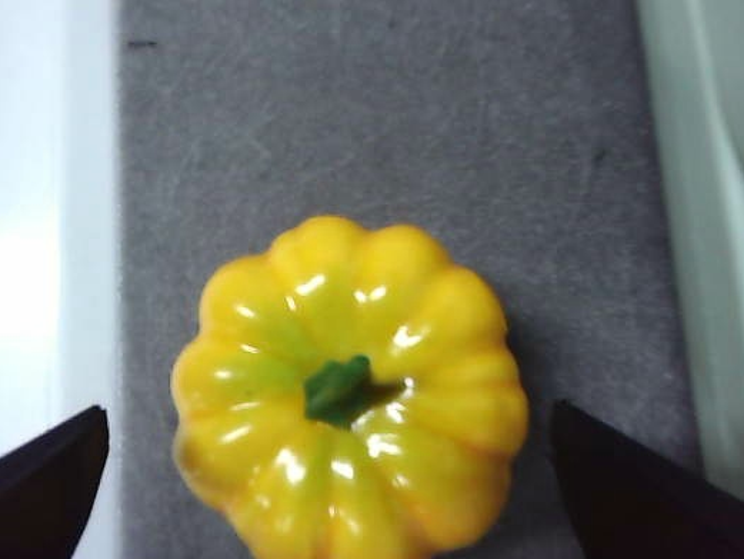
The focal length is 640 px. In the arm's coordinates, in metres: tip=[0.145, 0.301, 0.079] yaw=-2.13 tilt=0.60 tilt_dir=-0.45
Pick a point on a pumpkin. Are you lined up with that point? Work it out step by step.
Pumpkin: at (349, 479)
Where the gripper would land if it went straight down: (334, 425)
Error right in the image ≈ 0.003 m
Error up in the image ≈ -0.010 m
Image right, in the arm's axes = (cos(yaw), sin(yaw)) = (cos(-2.13), sin(-2.13)) = (-0.531, -0.848)
Image up, in the arm's axes = (-sin(yaw), cos(yaw)) = (0.848, -0.531)
Move = error right × image right + error up × image up = 0.003 × (-0.531, -0.848) + (-0.010) × (0.848, -0.531) = (-0.010, 0.003) m
Goal = tip + move = (0.145, 0.301) + (-0.010, 0.003) = (0.135, 0.304) m
Distance to move = √((-0.010)² + 0.003²) = 0.010 m
Lined up (within 0.02 m)? 0.010 < 0.02, so yes
